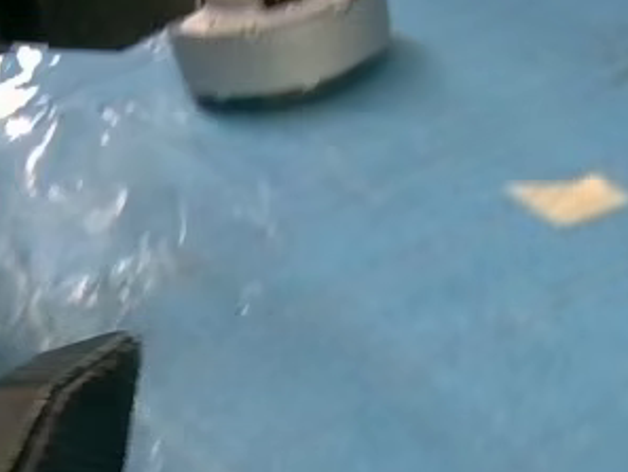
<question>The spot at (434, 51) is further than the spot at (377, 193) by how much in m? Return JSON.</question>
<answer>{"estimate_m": 0.080}</answer>
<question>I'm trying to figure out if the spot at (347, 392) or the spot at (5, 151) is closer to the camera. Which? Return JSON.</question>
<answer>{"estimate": "spot at (347, 392)"}</answer>
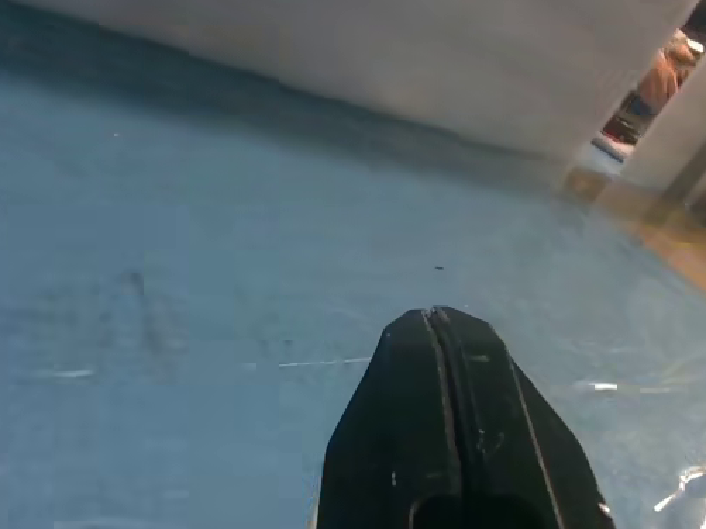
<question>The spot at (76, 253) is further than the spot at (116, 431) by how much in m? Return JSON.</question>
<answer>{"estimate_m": 0.066}</answer>
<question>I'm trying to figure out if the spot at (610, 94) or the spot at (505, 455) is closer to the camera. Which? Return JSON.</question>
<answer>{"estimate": "spot at (505, 455)"}</answer>
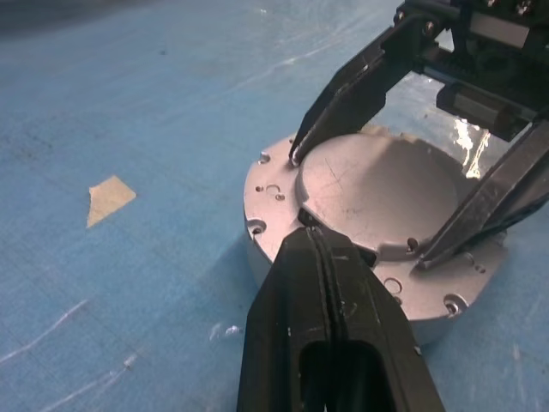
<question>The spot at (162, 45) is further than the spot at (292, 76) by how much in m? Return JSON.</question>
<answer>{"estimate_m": 0.045}</answer>
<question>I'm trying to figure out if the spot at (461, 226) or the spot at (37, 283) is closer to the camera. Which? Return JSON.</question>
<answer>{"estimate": "spot at (461, 226)"}</answer>
